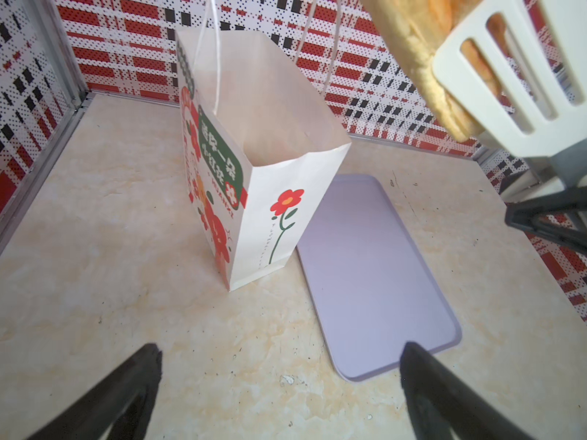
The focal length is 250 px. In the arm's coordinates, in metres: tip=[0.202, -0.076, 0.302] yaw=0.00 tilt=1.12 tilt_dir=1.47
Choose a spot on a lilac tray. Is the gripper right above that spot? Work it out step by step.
Lilac tray: pixel (381, 306)
Where the gripper would land: (231, 400)
Gap right in the picture ≈ 0.252 m
Gap up in the picture ≈ 0.130 m
Picture right, in the arm's axes = (cos(yaw), sin(yaw)) = (cos(0.00), sin(0.00)) = (1.000, 0.000)
Picture up, in the arm's axes = (-sin(yaw), cos(yaw)) = (0.000, 1.000)
Move = gap right · picture right + gap up · picture up = 0.252 · (1.000, 0.000) + 0.130 · (0.000, 1.000) = (0.252, 0.130) m
Target = tip + move = (0.202, -0.076) + (0.252, 0.130) = (0.454, 0.054) m
Distance to move = √(0.252² + 0.130²) = 0.284 m
Lined up (within 0.02 m)? 0.284 ≥ 0.02, so no
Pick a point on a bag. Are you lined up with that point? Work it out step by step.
Bag: pixel (254, 94)
Where the gripper would land: (231, 400)
Gap right in the picture ≈ -0.016 m (measured parallel to the ground, though from here the point appears right of the landing spot)
Gap up in the picture ≈ 0.346 m
Picture right, in the arm's axes = (cos(yaw), sin(yaw)) = (cos(0.00), sin(0.00)) = (1.000, 0.000)
Picture up, in the arm's axes = (-sin(yaw), cos(yaw)) = (0.000, 1.000)
Move = gap right · picture right + gap up · picture up = -0.016 · (1.000, 0.000) + 0.346 · (0.000, 1.000) = (-0.016, 0.346) m
Target = tip + move = (0.202, -0.076) + (-0.016, 0.346) = (0.186, 0.270) m
Distance to move = √((-0.016)² + 0.346²) = 0.346 m
Lined up (within 0.02 m)? 0.346 ≥ 0.02, so no
